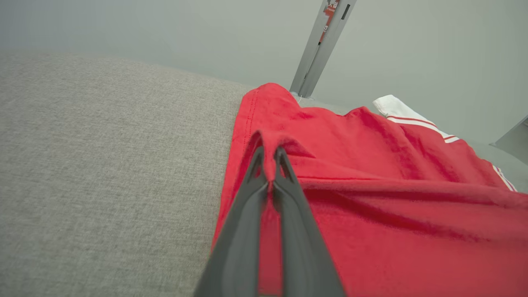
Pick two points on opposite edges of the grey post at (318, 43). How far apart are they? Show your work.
Actual span ≈ 7.6 cm
Opposite edges: (308, 38), (332, 50)
Span in the image = sqrt((332 - 308)^2 + (50 - 38)^2) = 27 px
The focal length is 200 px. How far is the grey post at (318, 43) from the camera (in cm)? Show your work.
Distance from the camera = focal length * actual span / span in the image = 200 * 7.6 / 27 = 56.3 cm
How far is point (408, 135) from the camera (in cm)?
29.0
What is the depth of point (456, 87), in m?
0.67
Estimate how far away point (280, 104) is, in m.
0.25
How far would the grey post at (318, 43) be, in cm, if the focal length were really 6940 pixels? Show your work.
Distance from the camera = focal length * actual span / span in the image = 6940 * 7.6 / 27 = 1953.5 cm
